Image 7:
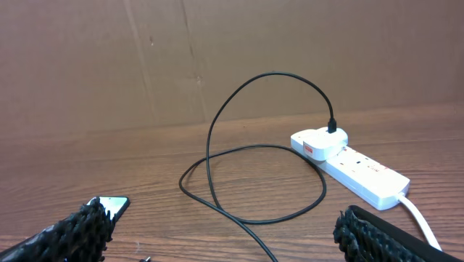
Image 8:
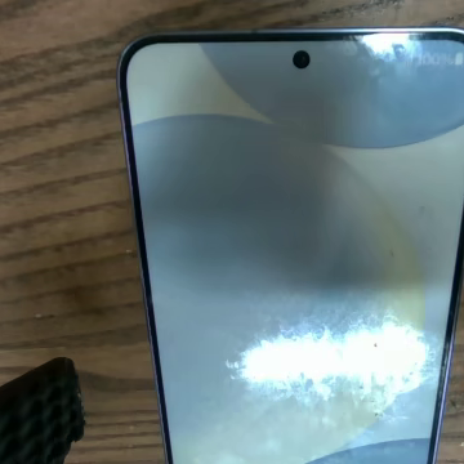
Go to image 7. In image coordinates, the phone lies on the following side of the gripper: left.
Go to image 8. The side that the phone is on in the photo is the right.
